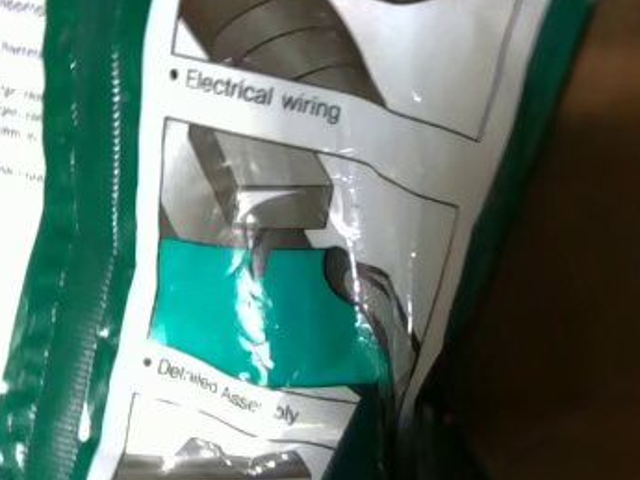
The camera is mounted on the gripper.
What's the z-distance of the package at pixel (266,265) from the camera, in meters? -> 0.092 m
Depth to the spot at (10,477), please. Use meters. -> 0.108 m
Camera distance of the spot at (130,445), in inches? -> 3.9 in
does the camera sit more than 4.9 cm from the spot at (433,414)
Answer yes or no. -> yes
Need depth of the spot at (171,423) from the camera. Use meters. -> 0.099 m
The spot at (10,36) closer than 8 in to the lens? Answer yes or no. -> yes
